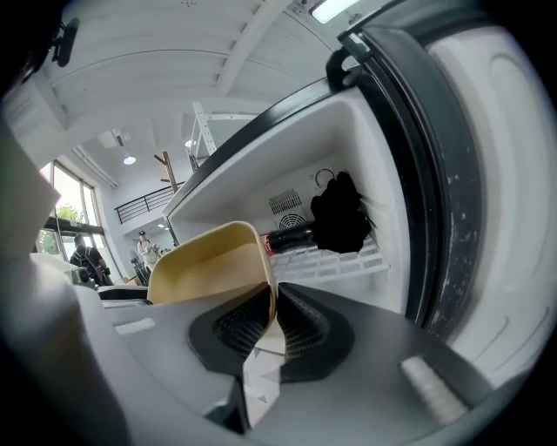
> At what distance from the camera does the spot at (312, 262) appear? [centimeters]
Somewhere near 23.4cm.
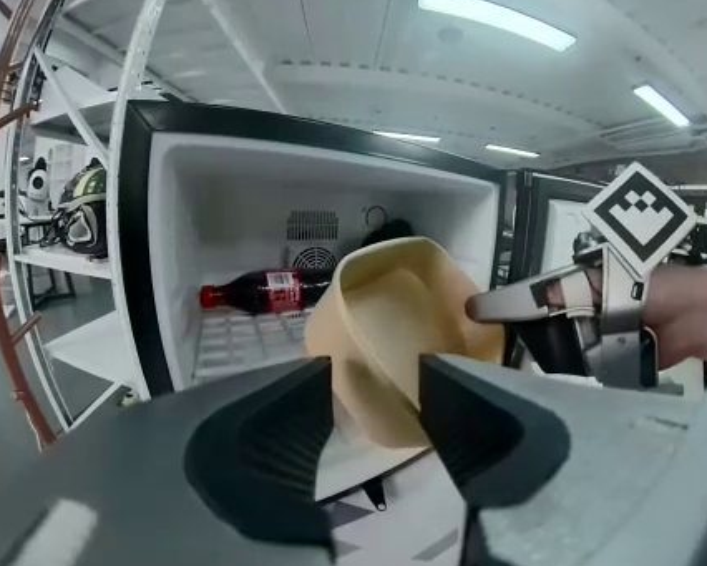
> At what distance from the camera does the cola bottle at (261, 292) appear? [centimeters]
Somewhere near 32.0cm.
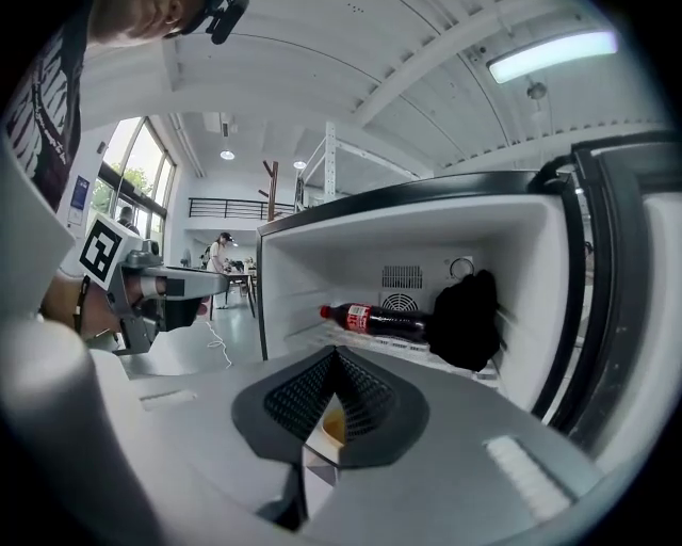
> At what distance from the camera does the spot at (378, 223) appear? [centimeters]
Somewhere near 16.5cm.
